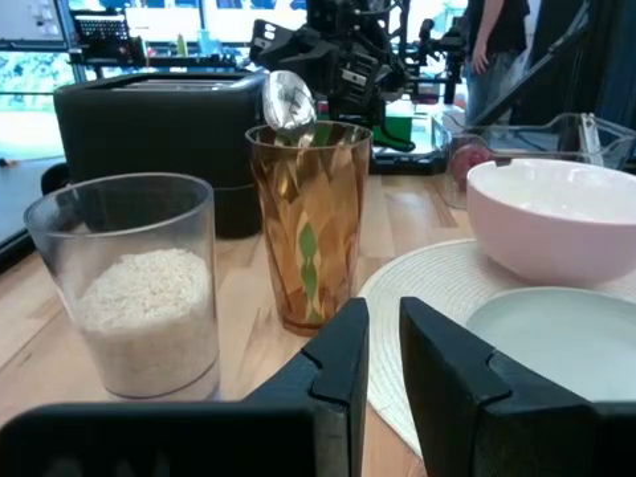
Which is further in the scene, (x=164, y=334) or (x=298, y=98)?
(x=298, y=98)

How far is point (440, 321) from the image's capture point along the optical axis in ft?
0.289

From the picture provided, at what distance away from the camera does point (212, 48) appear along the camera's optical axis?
3.920 metres

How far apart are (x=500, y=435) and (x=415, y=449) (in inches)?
8.97

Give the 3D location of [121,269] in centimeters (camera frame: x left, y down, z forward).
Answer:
(8.7, 1.4, 19.5)

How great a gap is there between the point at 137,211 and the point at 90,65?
448.8 cm

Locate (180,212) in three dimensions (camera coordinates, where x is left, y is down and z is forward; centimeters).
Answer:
(8.0, -1.5, 25.5)

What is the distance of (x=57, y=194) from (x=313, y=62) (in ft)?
1.184

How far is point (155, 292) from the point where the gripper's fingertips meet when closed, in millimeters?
138

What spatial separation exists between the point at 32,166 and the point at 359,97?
415.6 cm

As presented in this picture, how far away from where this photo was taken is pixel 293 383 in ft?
0.207

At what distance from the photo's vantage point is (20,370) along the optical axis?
32.4cm

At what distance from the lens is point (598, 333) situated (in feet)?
1.066

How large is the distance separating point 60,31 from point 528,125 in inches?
177.38

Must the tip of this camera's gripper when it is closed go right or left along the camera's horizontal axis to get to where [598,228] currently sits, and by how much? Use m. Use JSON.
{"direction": "right", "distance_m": 0.204}

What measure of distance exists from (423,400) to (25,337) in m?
0.382

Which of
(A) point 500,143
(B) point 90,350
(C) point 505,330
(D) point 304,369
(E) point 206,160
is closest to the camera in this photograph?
(D) point 304,369

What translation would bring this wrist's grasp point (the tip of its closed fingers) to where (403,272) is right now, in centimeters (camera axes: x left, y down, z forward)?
(-7.2, 1.5, 32.9)

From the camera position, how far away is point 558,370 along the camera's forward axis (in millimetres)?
297

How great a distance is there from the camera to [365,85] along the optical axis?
0.519 m

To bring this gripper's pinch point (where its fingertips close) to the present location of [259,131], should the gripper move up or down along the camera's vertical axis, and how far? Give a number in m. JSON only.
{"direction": "up", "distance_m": 0.098}

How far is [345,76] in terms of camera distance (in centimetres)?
52.1

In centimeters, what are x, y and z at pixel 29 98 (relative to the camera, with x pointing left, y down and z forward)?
(274.9, -133.6, 423.8)

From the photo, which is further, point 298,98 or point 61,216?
point 298,98

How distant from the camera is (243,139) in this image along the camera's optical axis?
481mm

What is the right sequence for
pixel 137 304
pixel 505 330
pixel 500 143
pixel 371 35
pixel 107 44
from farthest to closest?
pixel 107 44
pixel 500 143
pixel 371 35
pixel 505 330
pixel 137 304

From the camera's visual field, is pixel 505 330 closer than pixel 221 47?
Yes
